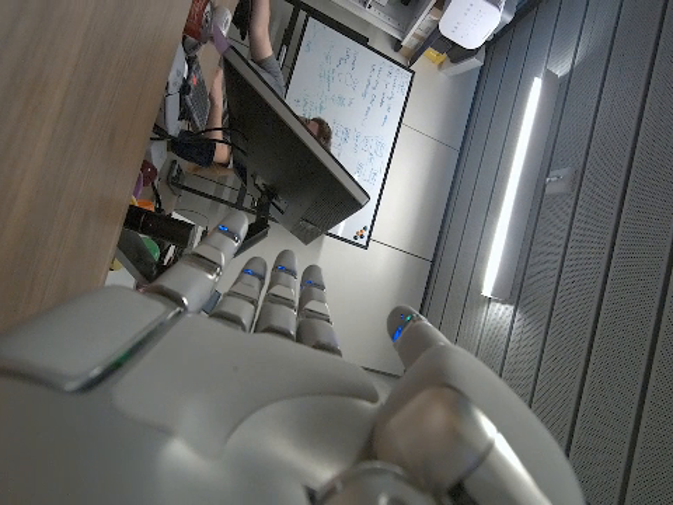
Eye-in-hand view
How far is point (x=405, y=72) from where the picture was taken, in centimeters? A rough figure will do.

It's 218 centimeters away.

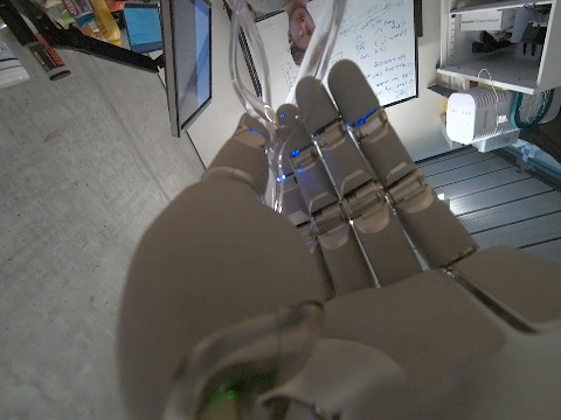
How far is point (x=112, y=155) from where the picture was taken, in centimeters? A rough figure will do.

It's 153 centimeters away.

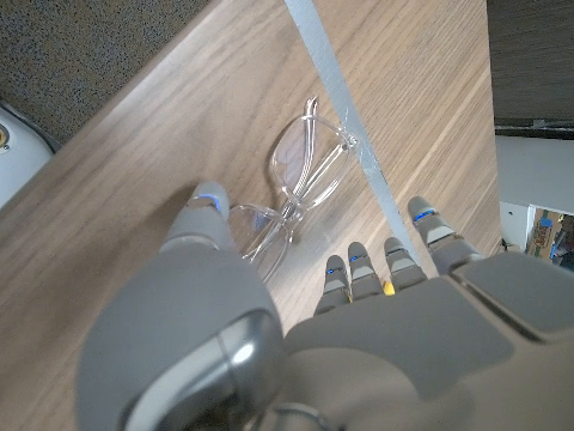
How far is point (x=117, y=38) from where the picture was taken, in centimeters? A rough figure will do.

It's 81 centimeters away.

